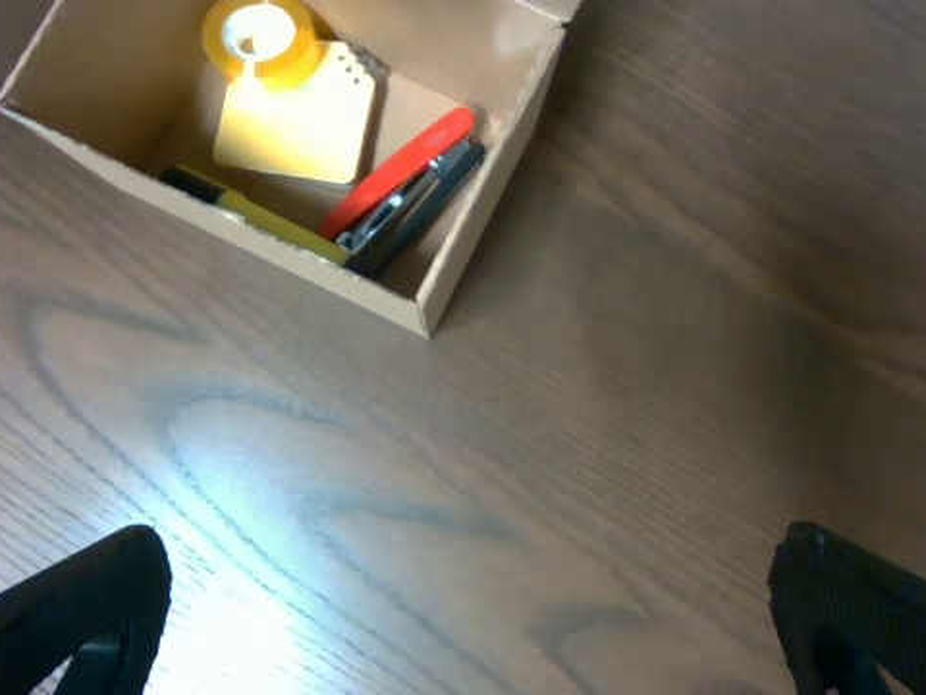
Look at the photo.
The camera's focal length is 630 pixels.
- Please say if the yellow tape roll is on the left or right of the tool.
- left
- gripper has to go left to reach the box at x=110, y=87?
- yes
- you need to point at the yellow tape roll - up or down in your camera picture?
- up
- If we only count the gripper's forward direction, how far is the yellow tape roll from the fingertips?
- 29.7 centimetres
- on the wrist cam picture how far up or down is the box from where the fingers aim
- up 6.0 centimetres
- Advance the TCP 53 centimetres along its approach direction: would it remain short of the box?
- no
